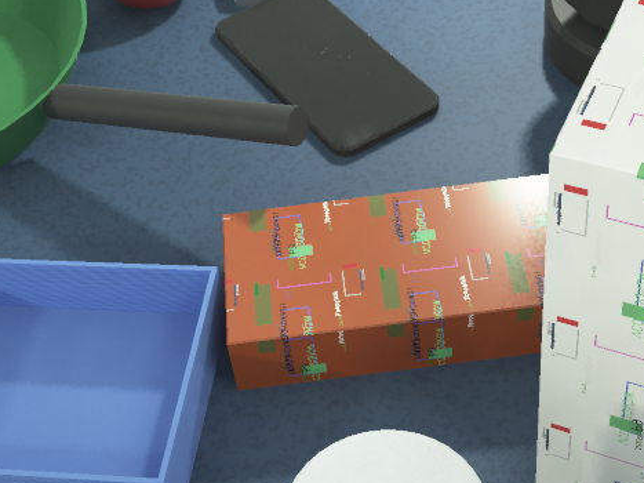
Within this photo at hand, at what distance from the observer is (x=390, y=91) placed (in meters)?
0.800

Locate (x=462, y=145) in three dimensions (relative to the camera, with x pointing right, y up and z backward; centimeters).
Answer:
(8.4, 5.7, -77.4)

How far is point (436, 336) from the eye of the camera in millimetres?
647

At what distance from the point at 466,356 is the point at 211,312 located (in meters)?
0.132

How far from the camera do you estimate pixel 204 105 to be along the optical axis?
0.721 metres

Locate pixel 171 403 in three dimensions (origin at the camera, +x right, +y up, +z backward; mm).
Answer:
(-76, -82, -662)

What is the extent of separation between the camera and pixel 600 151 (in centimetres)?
44.5

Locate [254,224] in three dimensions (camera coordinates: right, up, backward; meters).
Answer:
(-0.036, 0.009, -0.692)

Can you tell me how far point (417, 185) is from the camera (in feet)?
2.476

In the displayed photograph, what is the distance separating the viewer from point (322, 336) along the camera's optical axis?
63.9 centimetres

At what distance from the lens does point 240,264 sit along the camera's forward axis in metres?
0.673

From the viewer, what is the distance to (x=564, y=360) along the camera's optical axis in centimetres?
52.6

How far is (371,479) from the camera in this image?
0.477 m
